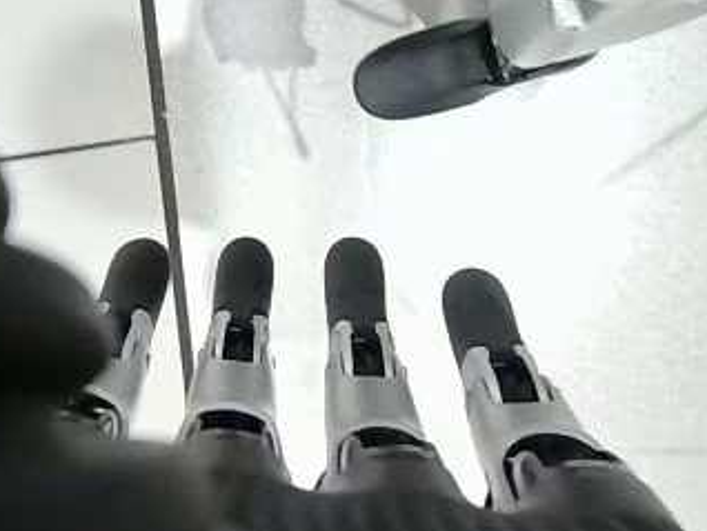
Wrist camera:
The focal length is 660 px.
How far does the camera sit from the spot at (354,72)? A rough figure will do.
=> It's 55 centimeters away.
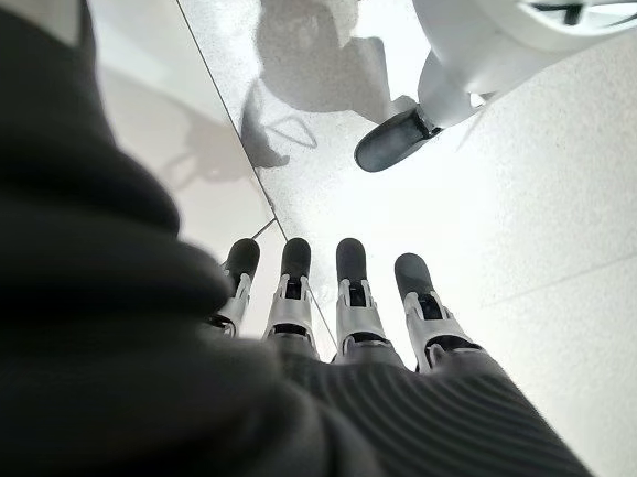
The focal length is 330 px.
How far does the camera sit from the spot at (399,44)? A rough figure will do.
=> It's 53 centimeters away.
